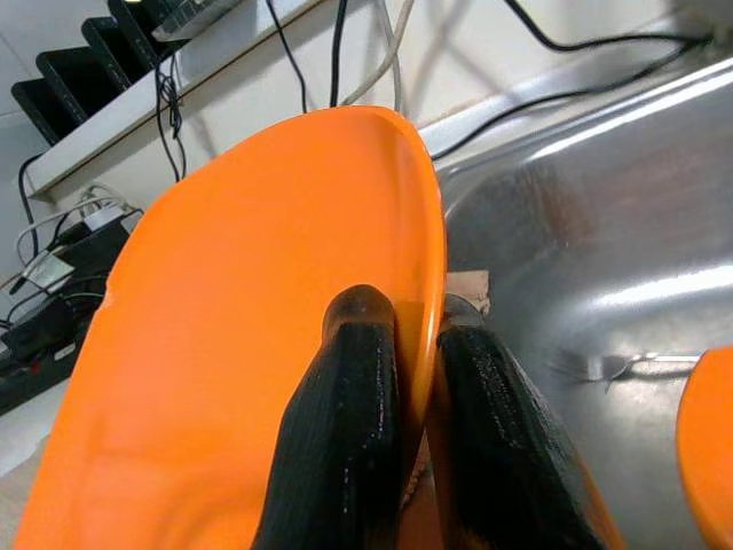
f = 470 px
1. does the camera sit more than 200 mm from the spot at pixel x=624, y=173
yes
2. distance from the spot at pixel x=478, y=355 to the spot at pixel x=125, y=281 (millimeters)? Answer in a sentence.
The segment joining the spot at pixel x=478, y=355 and the spot at pixel x=125, y=281 has a length of 215 mm.
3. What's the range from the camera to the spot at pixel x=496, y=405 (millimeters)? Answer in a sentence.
The picture puts the spot at pixel x=496, y=405 at a depth of 63 mm.
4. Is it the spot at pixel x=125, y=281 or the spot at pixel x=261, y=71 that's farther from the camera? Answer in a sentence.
Between the spot at pixel x=125, y=281 and the spot at pixel x=261, y=71, the object deeper in the scene is the spot at pixel x=261, y=71.
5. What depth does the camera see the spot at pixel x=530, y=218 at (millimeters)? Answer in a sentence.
From the viewpoint of this photo, the spot at pixel x=530, y=218 is 404 mm away.
